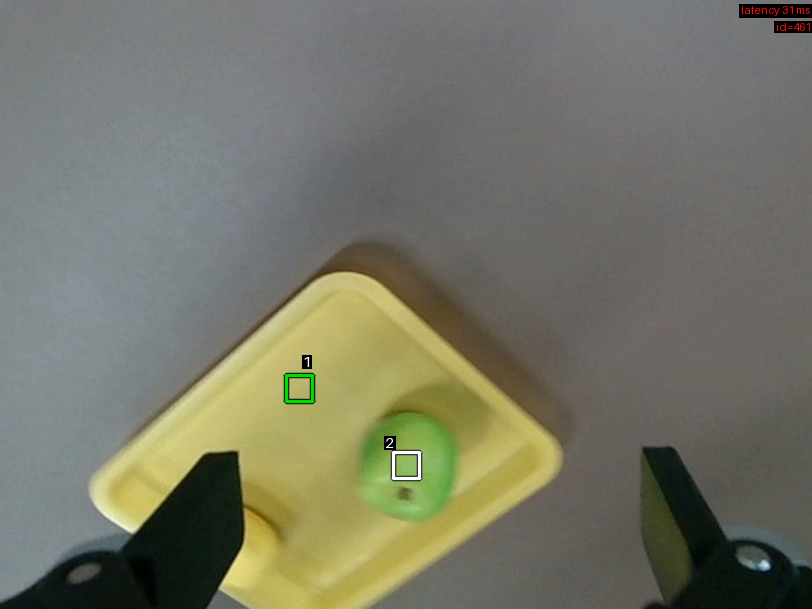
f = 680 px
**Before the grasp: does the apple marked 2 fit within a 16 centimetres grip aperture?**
Yes.

